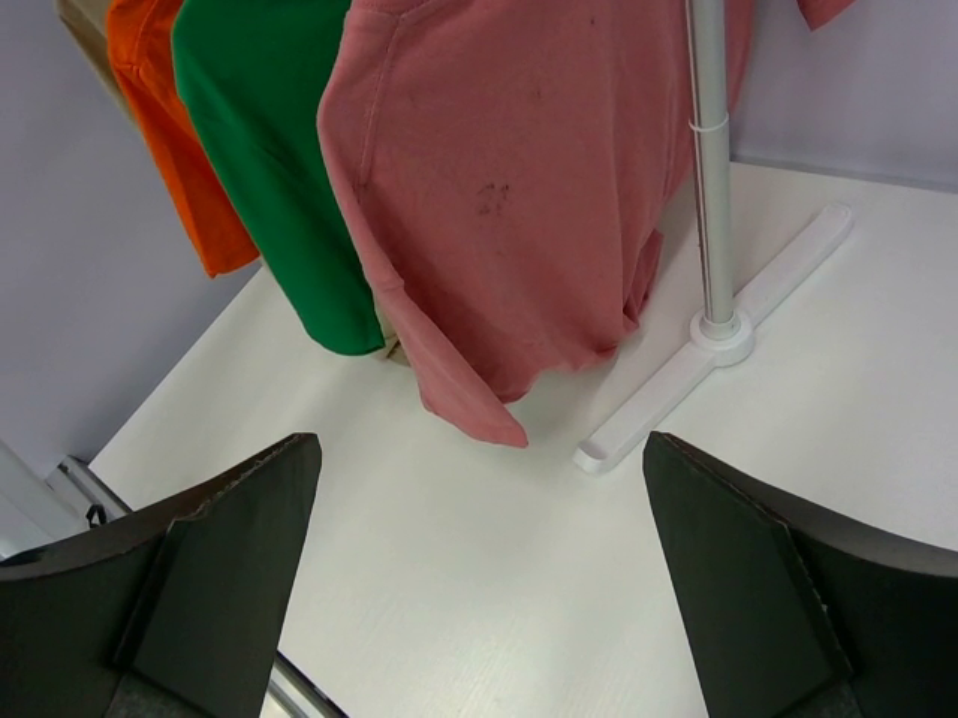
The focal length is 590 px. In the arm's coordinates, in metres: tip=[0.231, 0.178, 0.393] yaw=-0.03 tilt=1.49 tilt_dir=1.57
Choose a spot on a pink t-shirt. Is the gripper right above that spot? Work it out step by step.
Pink t-shirt: pixel (506, 141)
Going straight down, the gripper lands at: (642, 664)
Gap right in the picture ~ -0.009 m
Gap up in the picture ~ 0.238 m
Picture right, in the arm's axes = (cos(yaw), sin(yaw)) = (cos(-0.03), sin(-0.03)) = (1.000, -0.030)
Picture up, in the arm's axes = (-sin(yaw), cos(yaw)) = (0.030, 1.000)
Move = gap right * picture right + gap up * picture up = -0.009 * (1.000, -0.030) + 0.238 * (0.030, 1.000) = (-0.002, 0.238) m
Goal = tip + move = (0.231, 0.178) + (-0.002, 0.238) = (0.229, 0.416) m
Length of the move = sqrt((-0.002)**2 + 0.238**2) = 0.238 m
Lined up (within 0.02 m)? 0.238 >= 0.02, so no
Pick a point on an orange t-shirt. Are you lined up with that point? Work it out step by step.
Orange t-shirt: pixel (138, 23)
Going straight down, the gripper lands at: (642, 664)
Gap right in the picture ~ -0.233 m
Gap up in the picture ~ 0.340 m
Picture right, in the arm's axes = (cos(yaw), sin(yaw)) = (cos(-0.03), sin(-0.03)) = (1.000, -0.030)
Picture up, in the arm's axes = (-sin(yaw), cos(yaw)) = (0.030, 1.000)
Move = gap right * picture right + gap up * picture up = -0.233 * (1.000, -0.030) + 0.340 * (0.030, 1.000) = (-0.223, 0.347) m
Goal = tip + move = (0.231, 0.178) + (-0.223, 0.347) = (0.008, 0.525) m
Length of the move = sqrt((-0.223)**2 + 0.347**2) = 0.412 m
Lined up (within 0.02 m)? 0.412 >= 0.02, so no
